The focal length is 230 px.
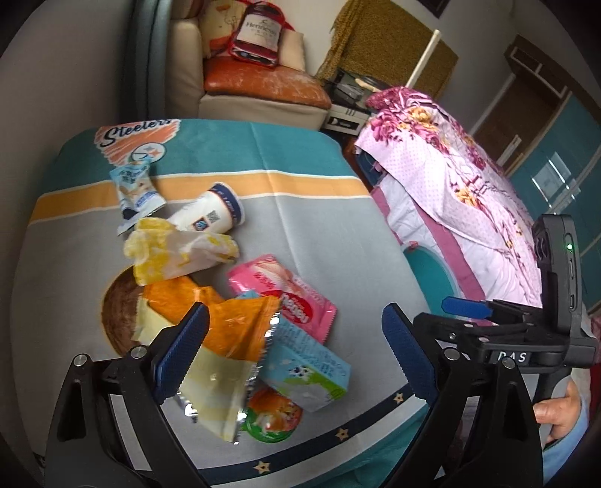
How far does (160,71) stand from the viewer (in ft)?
1.814

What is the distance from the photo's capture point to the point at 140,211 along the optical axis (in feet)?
0.711

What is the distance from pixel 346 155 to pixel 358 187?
0.629 meters

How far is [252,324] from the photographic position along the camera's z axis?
0.460ft

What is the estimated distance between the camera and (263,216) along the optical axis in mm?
305

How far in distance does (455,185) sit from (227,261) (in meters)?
0.629

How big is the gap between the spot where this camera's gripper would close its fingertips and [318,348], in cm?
8.1

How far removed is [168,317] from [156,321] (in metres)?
0.011

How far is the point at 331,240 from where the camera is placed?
324mm

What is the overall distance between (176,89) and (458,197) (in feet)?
3.490

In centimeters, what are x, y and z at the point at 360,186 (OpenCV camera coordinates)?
(12.8, -11.4, 42.6)

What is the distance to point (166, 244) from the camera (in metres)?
0.145

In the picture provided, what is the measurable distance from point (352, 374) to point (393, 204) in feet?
2.061

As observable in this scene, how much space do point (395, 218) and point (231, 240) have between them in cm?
59.8

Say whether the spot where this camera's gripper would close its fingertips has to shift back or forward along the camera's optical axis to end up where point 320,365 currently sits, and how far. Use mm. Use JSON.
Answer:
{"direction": "forward", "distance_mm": 36}

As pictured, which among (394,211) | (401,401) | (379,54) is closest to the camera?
(401,401)

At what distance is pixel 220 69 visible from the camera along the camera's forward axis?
79.1 cm

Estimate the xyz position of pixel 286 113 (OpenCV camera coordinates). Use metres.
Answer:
(-0.036, -0.623, 0.971)

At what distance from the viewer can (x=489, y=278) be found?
0.433 metres

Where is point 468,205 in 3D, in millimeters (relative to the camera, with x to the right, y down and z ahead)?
(441, -99, 458)

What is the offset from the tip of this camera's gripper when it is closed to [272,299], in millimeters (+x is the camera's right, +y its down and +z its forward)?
(-14, 1, 15)

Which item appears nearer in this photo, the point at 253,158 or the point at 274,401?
the point at 274,401

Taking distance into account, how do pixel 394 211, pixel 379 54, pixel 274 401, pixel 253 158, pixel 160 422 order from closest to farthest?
pixel 160 422, pixel 274 401, pixel 253 158, pixel 394 211, pixel 379 54

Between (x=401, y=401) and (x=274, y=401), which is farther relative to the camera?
(x=401, y=401)

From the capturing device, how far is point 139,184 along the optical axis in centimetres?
22.6

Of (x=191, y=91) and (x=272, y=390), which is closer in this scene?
(x=272, y=390)

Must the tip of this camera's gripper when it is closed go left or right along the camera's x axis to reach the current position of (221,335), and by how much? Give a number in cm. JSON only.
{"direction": "left", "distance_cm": 4.7}
